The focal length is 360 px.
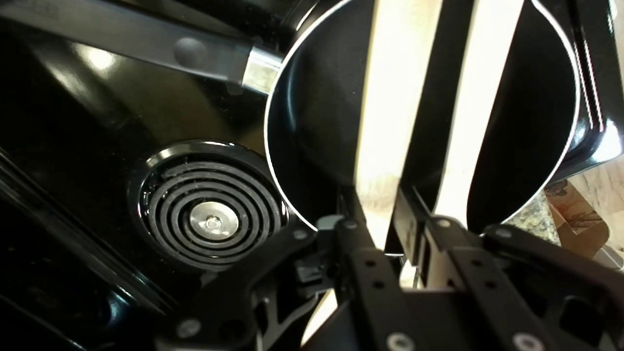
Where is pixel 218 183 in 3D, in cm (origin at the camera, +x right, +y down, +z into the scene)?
(-9.8, 0.7, 36.6)

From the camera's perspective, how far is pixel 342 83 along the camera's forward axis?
30.9 centimetres

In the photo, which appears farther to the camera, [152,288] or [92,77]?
[152,288]

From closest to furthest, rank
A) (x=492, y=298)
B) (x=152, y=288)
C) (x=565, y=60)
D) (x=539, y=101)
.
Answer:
1. (x=492, y=298)
2. (x=565, y=60)
3. (x=539, y=101)
4. (x=152, y=288)

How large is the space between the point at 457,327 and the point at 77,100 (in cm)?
36.6

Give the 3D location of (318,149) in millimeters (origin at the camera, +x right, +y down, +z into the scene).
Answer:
(5, -26, 336)

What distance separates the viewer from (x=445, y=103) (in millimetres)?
322

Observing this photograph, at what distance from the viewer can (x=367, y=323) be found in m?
0.075

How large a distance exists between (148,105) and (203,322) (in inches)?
11.70

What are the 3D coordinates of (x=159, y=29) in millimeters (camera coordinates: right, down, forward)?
(-90, -86, 209)

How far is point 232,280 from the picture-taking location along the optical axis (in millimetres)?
98

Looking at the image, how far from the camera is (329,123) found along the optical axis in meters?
0.326

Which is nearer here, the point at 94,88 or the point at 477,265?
the point at 477,265

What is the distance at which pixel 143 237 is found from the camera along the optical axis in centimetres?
41.0

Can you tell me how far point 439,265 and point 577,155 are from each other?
32.7 cm

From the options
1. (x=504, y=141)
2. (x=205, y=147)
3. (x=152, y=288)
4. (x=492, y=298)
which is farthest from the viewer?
(x=152, y=288)

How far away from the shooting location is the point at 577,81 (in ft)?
0.705

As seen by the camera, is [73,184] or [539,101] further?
[73,184]

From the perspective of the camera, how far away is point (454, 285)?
0.336 feet

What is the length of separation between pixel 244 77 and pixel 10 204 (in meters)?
0.324

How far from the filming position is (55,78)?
1.045ft

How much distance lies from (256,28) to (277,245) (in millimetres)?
236

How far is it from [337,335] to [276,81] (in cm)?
16.8
